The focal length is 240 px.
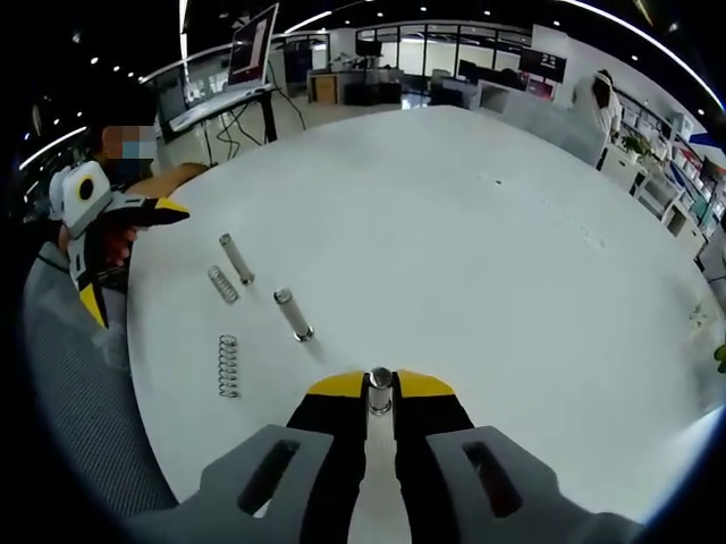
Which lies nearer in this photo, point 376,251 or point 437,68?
point 376,251

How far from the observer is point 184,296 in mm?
212

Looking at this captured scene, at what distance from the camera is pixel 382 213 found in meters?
0.296

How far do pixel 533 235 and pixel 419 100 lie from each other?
4462 mm

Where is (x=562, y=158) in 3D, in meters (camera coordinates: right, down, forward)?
(0.637, -0.373, 0.550)

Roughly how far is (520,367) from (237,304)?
0.263m

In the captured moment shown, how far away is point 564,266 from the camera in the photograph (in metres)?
0.233

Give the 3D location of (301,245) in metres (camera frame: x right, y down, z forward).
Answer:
(-0.079, -0.027, 0.260)

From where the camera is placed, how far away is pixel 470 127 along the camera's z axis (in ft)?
2.017

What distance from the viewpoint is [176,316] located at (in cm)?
19.4

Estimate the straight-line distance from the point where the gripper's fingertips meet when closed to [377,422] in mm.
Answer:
46

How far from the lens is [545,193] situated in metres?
0.358

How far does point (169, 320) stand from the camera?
191 millimetres

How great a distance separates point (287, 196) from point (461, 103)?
397.5cm

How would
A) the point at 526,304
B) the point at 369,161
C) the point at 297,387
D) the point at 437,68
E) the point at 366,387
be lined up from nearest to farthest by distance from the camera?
the point at 366,387 < the point at 297,387 < the point at 526,304 < the point at 369,161 < the point at 437,68

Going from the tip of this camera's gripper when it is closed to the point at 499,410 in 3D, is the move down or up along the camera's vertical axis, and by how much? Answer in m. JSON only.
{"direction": "down", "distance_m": 0.044}

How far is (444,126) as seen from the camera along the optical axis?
595 mm

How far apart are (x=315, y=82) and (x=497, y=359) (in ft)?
16.260

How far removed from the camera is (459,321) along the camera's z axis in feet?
0.636

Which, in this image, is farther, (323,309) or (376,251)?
(376,251)

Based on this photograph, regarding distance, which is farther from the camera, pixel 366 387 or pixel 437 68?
pixel 437 68

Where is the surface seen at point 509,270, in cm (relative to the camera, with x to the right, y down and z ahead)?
(15.0, 0.1, 23.1)

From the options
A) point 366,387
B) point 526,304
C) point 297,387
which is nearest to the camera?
point 366,387

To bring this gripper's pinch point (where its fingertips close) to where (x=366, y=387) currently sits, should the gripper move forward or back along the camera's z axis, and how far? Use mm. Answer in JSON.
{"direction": "back", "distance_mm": 30}

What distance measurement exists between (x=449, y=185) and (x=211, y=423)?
420 millimetres

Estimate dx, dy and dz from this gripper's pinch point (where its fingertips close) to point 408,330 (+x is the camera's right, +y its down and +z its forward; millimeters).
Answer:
(26, -12, 65)

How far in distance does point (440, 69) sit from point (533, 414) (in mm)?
5044
